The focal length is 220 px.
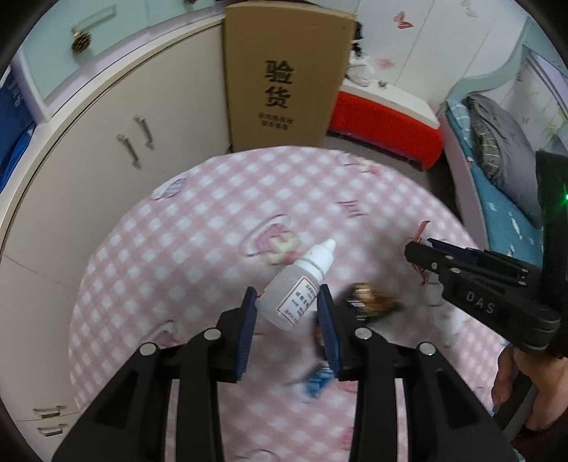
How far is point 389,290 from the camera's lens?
7.65 inches

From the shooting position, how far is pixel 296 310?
105mm

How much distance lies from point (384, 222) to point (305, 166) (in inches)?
4.36

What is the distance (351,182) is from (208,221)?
6.45 inches

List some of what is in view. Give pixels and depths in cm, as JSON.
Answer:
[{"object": "table", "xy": [198, 227], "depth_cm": 20.2}, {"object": "dropper bottle", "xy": [296, 286], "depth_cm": 10.8}]

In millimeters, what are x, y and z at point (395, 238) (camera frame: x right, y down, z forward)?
(119, 1, 218)

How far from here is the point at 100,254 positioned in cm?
17.6

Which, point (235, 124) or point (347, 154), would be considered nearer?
point (347, 154)

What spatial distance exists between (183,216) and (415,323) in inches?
10.28

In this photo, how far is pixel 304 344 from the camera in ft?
0.555

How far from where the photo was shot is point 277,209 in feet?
0.713

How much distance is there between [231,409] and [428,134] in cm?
144.9

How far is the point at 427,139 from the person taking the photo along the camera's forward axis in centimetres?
102.0

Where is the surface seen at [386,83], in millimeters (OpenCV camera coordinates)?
(630, -971, 1014)

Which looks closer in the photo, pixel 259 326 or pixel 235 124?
pixel 259 326

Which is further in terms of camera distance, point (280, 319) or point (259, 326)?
point (259, 326)

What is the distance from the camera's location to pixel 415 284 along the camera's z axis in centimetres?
19.9

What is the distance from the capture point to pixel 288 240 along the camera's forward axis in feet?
0.674
